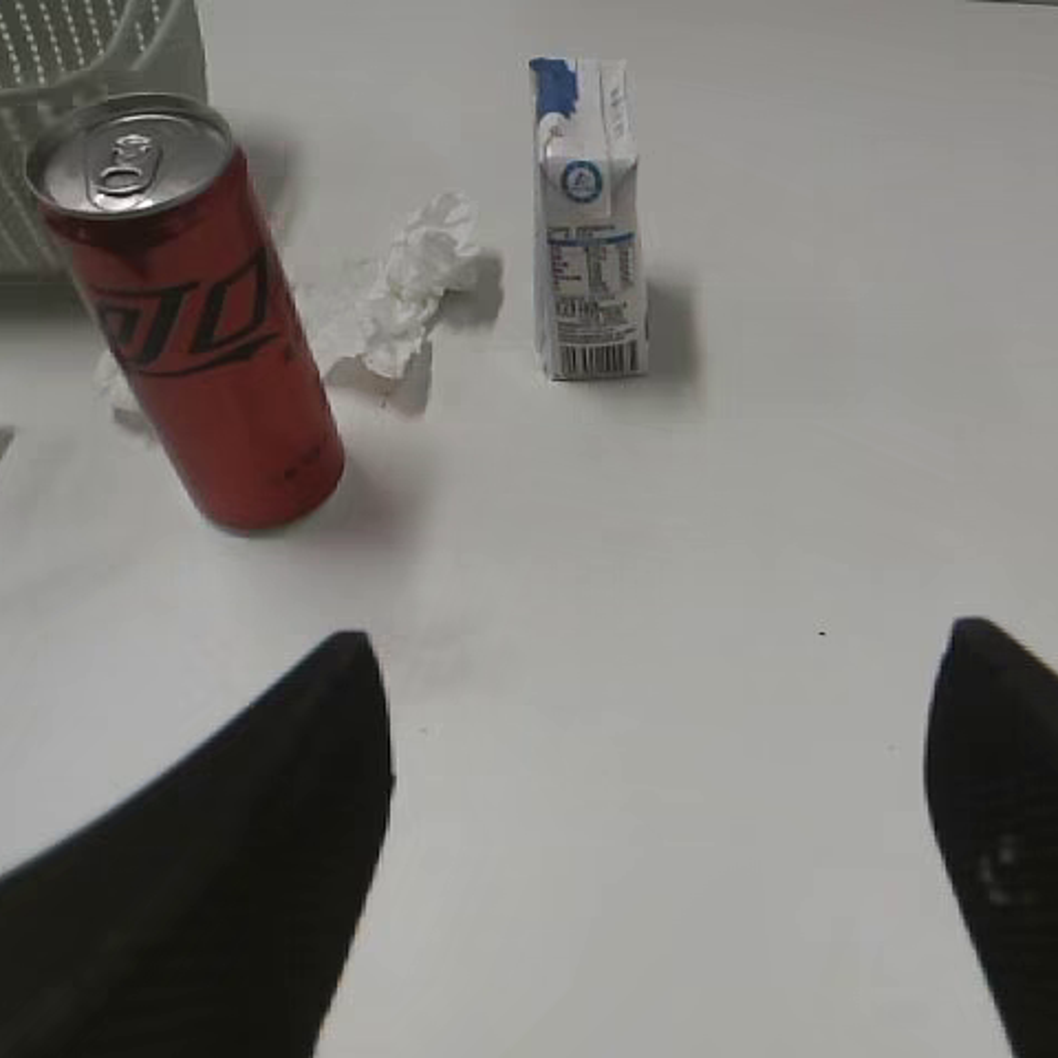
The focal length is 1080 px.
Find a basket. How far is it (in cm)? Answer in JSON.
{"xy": [42, 56], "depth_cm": 50.7}
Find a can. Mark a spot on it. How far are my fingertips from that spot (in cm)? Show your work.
Where the fingertips would meet: pixel (666, 716), depth ≈ 12.1 cm
Can: pixel (139, 181), depth ≈ 28.2 cm
Ahead = object depth − fingertip depth = 28.2 − 12.1 = 16.1 cm
Right of the fingertips ≈ -13.7 cm
Down from the fingertips ≈ -10.5 cm
Total distance = √(ahead² + right² + down²) = √(16.1² + (-13.7)² + (-10.5)²) = 23.6 cm
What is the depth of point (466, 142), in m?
0.526
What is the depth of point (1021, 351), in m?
0.446
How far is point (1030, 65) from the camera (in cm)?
58.0
